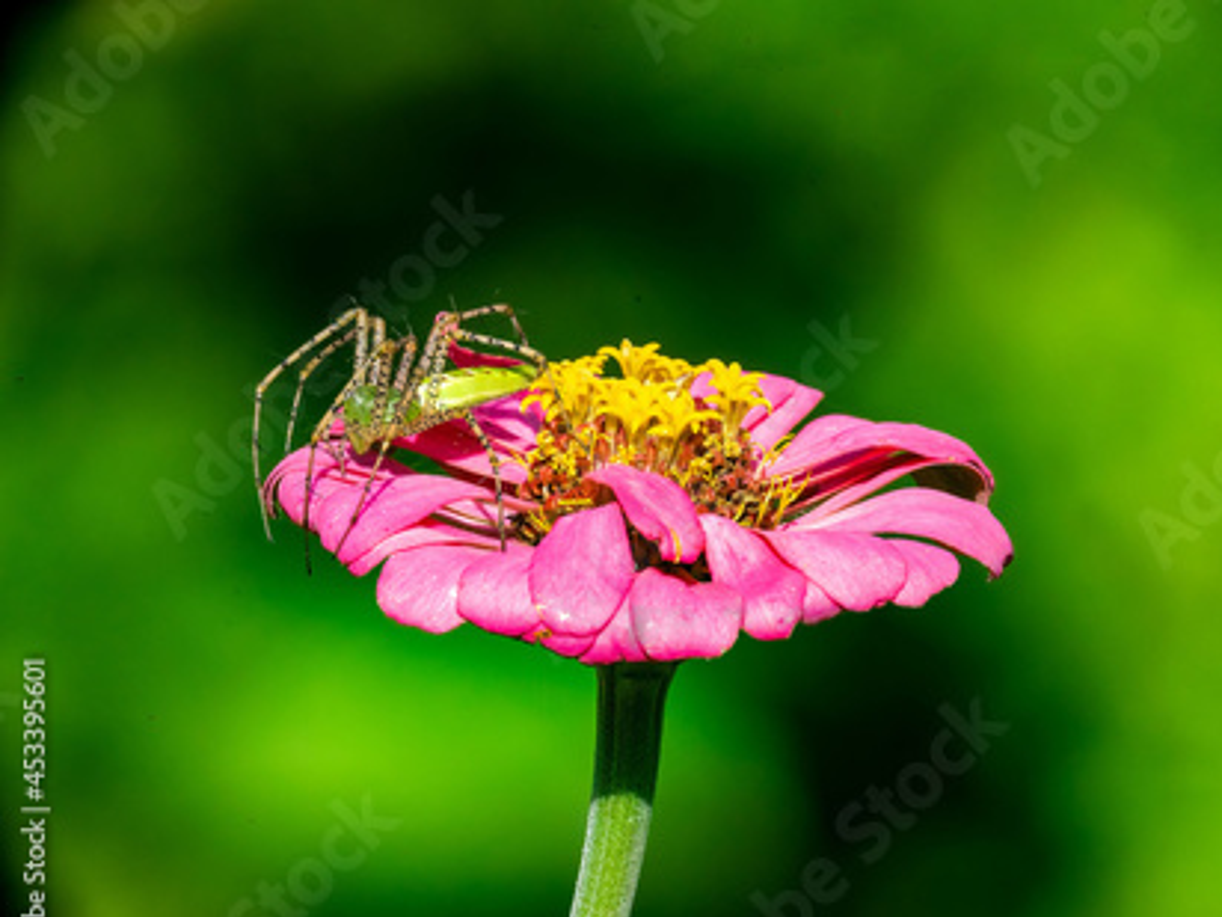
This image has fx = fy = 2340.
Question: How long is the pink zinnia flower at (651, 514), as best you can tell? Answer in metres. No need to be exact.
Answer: About 0.06 metres

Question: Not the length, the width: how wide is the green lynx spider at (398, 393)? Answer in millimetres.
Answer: About 23 millimetres

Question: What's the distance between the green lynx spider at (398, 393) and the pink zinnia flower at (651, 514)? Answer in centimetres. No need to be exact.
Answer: About 3 centimetres

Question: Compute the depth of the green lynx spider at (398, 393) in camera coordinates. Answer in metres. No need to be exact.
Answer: About 0.20 metres

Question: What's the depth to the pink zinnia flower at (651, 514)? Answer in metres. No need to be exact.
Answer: About 0.18 metres

